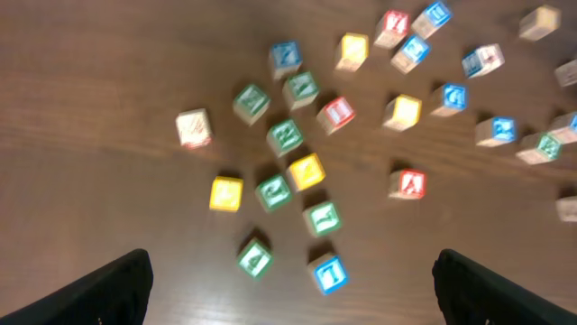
camera view, up or down, to get the fingers pointed at the blue block seen at (331,276)
A. up B. down
=> B
Relative to where the hand is now, is the green block seen at (255,257) left or right?
A. right B. left
=> B
how much do we shift the wrist sideways to center the fingers on the blue block seen at (331,276)
A. left by 44 mm B. right by 44 mm
=> B
